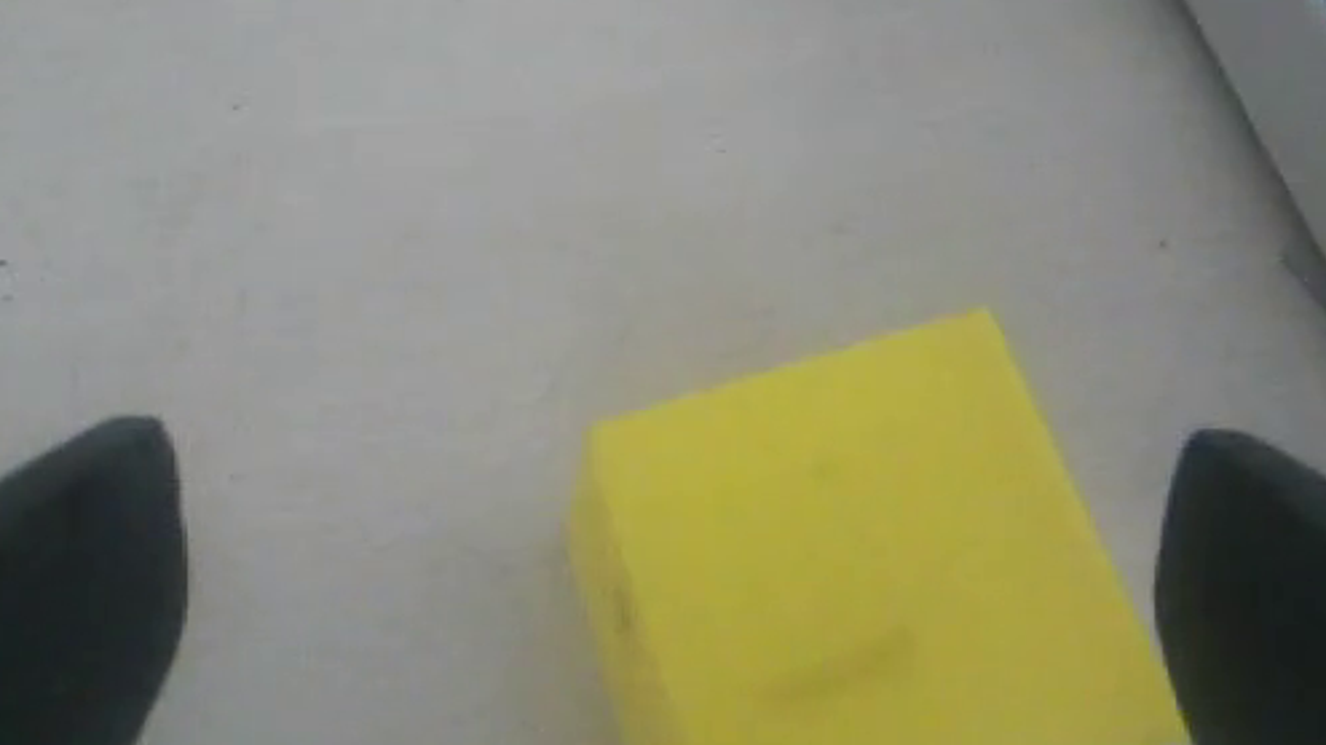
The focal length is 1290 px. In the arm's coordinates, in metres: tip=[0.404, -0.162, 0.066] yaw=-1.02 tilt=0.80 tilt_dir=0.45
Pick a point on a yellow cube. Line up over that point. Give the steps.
Yellow cube: at (874, 644)
Going straight down, the gripper lands at: (634, 600)
Gap right in the image ≈ 0.029 m
Gap up in the image ≈ -0.004 m
Image right, in the arm's axes = (cos(yaw), sin(yaw)) = (cos(-1.02), sin(-1.02)) = (0.523, -0.852)
Image up, in the arm's axes = (-sin(yaw), cos(yaw)) = (0.852, 0.523)
Move = gap right × image right + gap up × image up = 0.029 × (0.523, -0.852) + (-0.004) × (0.852, 0.523) = (0.012, -0.027) m
New position = tip + move = (0.404, -0.162) + (0.012, -0.027) = (0.416, -0.189) m
Length of the move = √(0.012² + (-0.027)²) = 0.030 m
Already lined up (within 0.02 m)? 0.030 ≥ 0.02, so no
